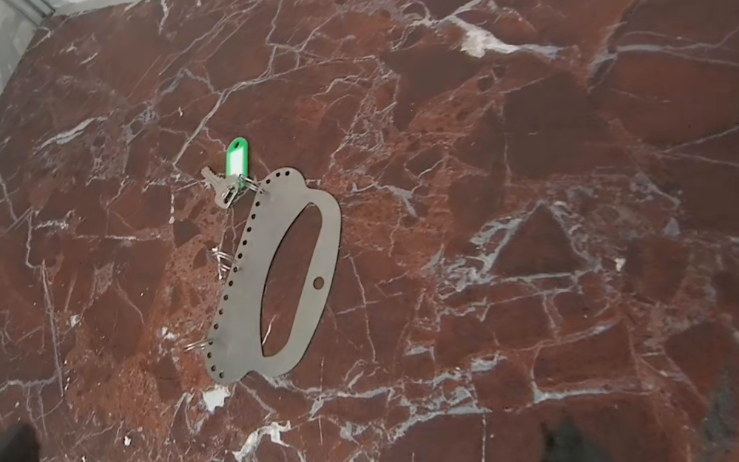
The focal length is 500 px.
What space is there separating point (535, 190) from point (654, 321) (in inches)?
3.27

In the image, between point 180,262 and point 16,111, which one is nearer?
point 180,262

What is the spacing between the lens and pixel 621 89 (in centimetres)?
31.6

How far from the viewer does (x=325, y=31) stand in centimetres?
42.3

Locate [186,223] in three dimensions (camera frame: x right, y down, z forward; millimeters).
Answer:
(-156, -6, 406)

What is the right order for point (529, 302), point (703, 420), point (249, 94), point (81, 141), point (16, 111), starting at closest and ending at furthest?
point (703, 420), point (529, 302), point (249, 94), point (81, 141), point (16, 111)

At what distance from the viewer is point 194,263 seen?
1.271 ft

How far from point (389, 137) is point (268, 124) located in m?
0.113

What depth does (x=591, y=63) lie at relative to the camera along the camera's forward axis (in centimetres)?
32.8

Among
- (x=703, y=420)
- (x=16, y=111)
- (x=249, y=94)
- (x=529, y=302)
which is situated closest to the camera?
(x=703, y=420)

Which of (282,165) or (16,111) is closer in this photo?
(282,165)

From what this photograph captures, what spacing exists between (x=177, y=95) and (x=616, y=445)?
429 millimetres

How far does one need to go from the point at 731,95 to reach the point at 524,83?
10.2cm

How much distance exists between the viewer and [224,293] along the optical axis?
0.365m

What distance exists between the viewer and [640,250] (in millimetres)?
284

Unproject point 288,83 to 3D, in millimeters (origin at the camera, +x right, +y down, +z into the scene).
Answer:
(-72, -120, 418)

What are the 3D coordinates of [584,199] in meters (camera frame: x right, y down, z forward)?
(0.115, -0.019, 0.302)

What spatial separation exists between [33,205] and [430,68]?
44.5 cm

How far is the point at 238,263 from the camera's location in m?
0.370

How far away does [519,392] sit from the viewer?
0.281m

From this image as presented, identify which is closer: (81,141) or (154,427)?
(154,427)

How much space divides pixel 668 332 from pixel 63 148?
1.847 feet

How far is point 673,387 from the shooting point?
26.2 cm
